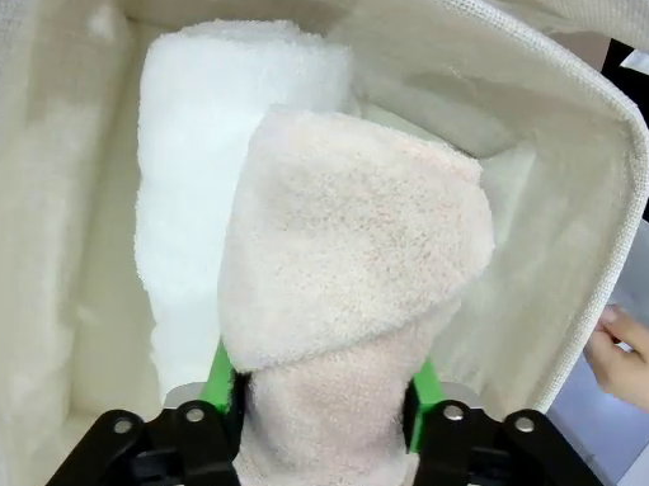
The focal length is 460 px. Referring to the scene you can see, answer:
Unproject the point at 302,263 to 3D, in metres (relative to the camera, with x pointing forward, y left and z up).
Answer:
(0.113, 0.005, -0.005)

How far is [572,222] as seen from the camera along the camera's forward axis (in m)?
0.18

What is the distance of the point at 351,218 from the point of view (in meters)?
0.11

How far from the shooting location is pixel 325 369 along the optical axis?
113 mm

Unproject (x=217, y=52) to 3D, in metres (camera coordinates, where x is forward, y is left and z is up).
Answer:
(0.133, 0.034, 0.060)

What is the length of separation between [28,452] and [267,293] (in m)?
0.17

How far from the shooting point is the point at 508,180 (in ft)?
0.71

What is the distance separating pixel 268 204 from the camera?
0.11m

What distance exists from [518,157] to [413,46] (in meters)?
0.10

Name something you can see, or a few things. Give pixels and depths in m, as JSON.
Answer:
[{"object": "white towel", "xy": [196, 180], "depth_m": 0.143}, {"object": "pink roll", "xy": [354, 256], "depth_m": 0.111}]

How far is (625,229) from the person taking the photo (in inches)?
5.79

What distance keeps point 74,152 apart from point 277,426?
0.14 metres

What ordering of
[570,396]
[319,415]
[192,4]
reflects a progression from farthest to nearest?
[570,396] > [192,4] > [319,415]

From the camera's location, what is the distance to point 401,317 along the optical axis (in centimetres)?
11.0

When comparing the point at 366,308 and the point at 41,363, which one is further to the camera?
the point at 41,363

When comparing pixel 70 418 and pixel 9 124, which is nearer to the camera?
pixel 9 124

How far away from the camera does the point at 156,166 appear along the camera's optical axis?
5.67 inches

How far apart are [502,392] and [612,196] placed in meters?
0.10
